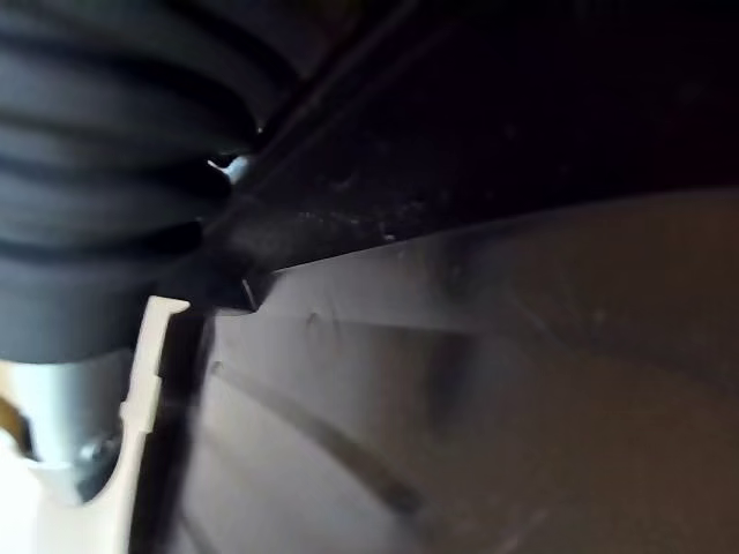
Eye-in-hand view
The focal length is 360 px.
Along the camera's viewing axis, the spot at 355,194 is 13 cm out.
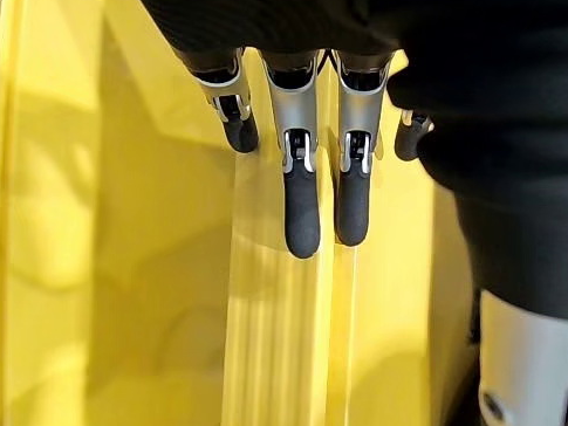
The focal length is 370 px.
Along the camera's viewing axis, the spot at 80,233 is 41 cm out.
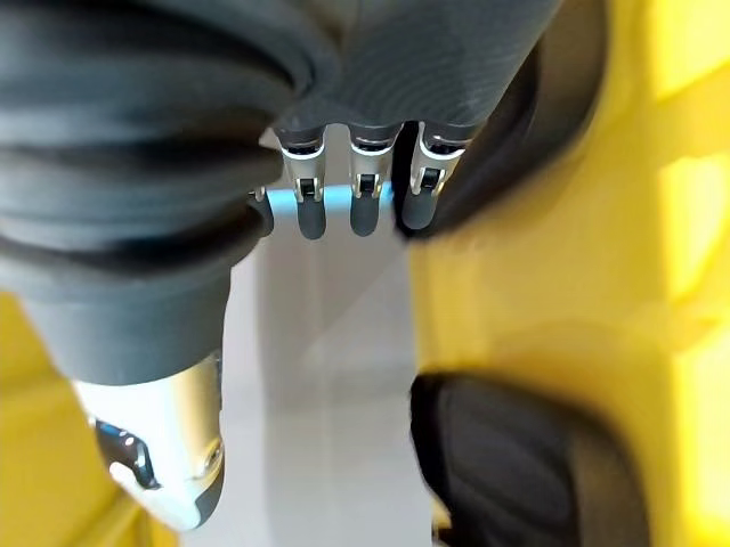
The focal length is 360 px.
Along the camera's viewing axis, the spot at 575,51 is 18 cm out.
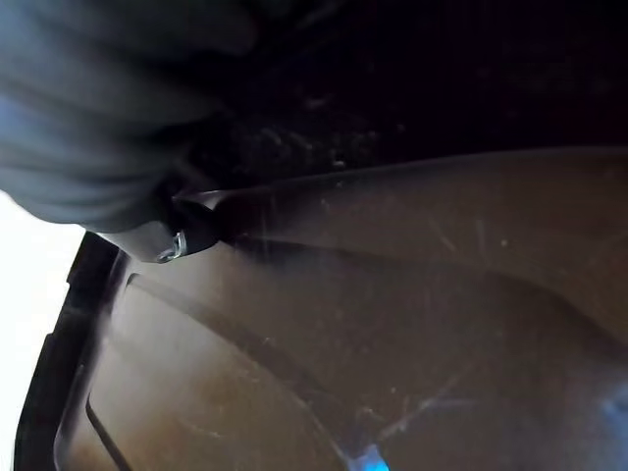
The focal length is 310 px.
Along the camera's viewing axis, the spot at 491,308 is 5 cm out.
